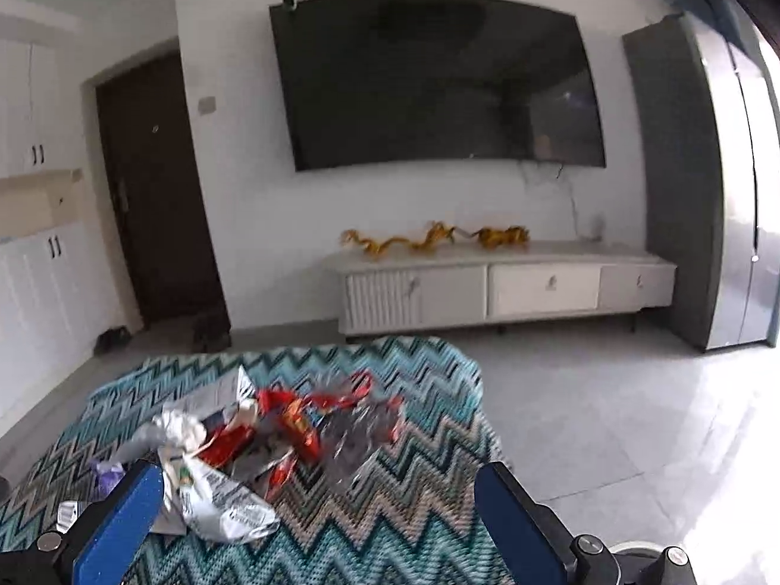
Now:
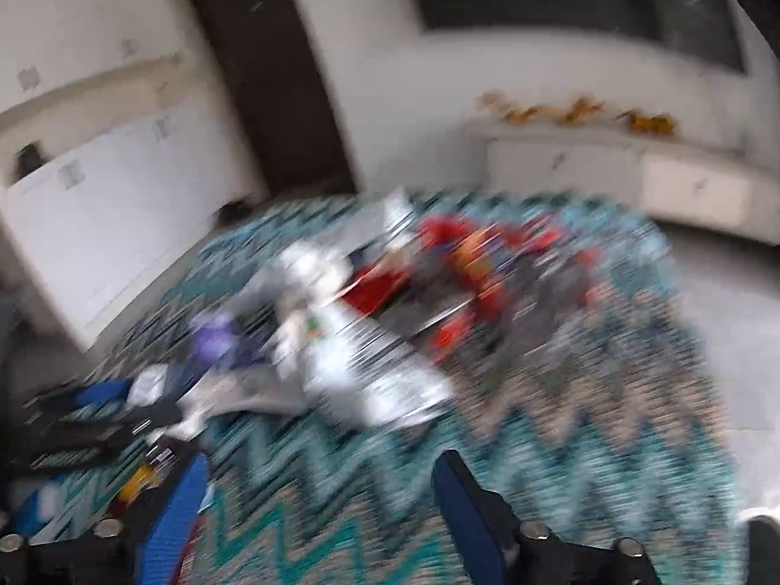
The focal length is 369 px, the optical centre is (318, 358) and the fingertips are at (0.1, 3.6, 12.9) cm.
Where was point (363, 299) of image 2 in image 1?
[220, 450]
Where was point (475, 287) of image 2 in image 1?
[300, 439]
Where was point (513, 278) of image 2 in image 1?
[330, 428]
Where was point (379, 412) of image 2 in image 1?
[233, 530]
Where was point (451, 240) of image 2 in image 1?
[283, 405]
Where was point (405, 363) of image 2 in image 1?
[247, 498]
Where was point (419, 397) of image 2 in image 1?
[258, 520]
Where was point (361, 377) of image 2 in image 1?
[220, 508]
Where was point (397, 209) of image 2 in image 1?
[246, 377]
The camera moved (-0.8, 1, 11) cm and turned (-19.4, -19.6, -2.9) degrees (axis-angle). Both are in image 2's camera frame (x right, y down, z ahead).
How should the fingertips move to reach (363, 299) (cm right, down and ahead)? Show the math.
Match in image 1: (220, 450)
Lens distortion: too large to triangulate
Depth by eye ≈ 29.7 cm
Right of the camera ≈ 3.7 cm
Down from the camera ≈ -4.9 cm
From the fingertips = (right, down, depth) − fingertips = (3.7, -4.9, 29.7) − (0.1, 3.6, 12.9) = (3.6, -8.5, 16.8) cm
Between the fingers? no
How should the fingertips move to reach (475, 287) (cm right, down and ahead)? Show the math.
Match in image 1: (300, 439)
Lens distortion: too large to triangulate
Depth by eye ≈ 24.6 cm
Right of the camera ≈ 11.4 cm
Down from the camera ≈ -5.1 cm
From the fingertips = (right, down, depth) − fingertips = (11.4, -5.1, 24.6) − (0.1, 3.6, 12.9) = (11.3, -8.7, 11.7) cm
Between the fingers? no
